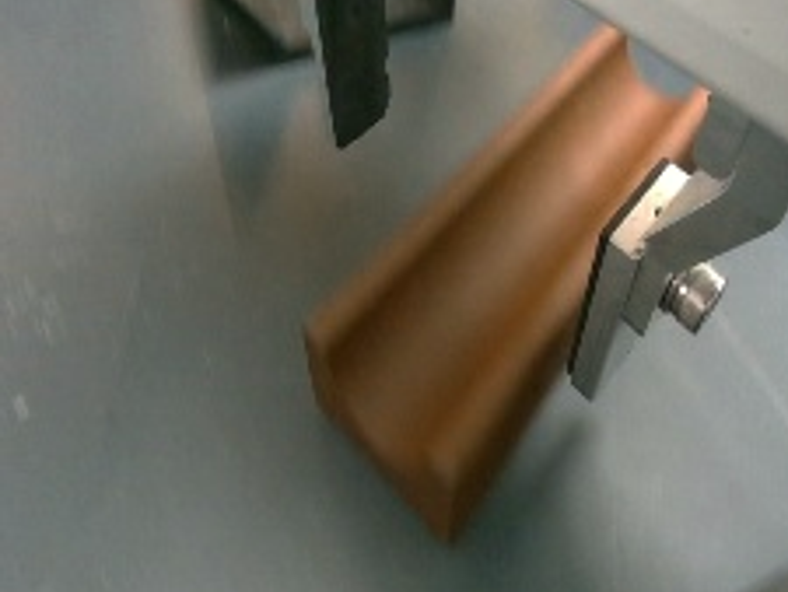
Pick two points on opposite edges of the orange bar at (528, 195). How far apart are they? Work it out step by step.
Real size ~ 14.6 cm
Edge pixels: (369, 450), (622, 46)
Size in pixels = sqrt((622 - 369)**2 + (450 - 46)**2) = 477 px
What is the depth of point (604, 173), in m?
0.178
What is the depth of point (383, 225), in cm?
18.7
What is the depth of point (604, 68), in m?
0.193
